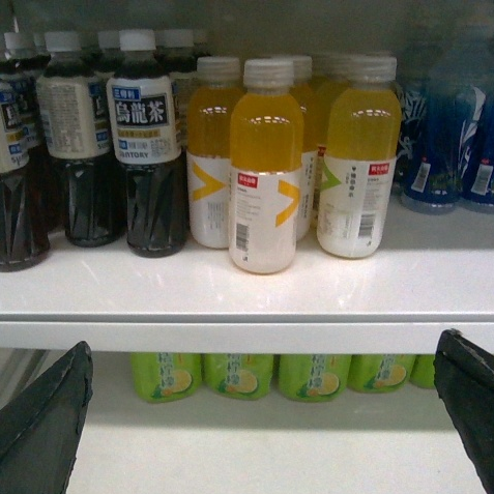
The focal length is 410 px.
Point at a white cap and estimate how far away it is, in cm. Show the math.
Position in the image: (135, 40)
Edges: (120, 40), (153, 39)
Size in the image = √((153 − 120)² + (40 − 39)²) = 33 px
True size ≈ 2.8 cm
Distance = focal length × true size / size in the image = 410 × 2.8 / 33 = 34.8 cm
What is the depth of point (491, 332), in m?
0.345
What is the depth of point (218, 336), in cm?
34.7
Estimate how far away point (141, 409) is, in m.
0.575
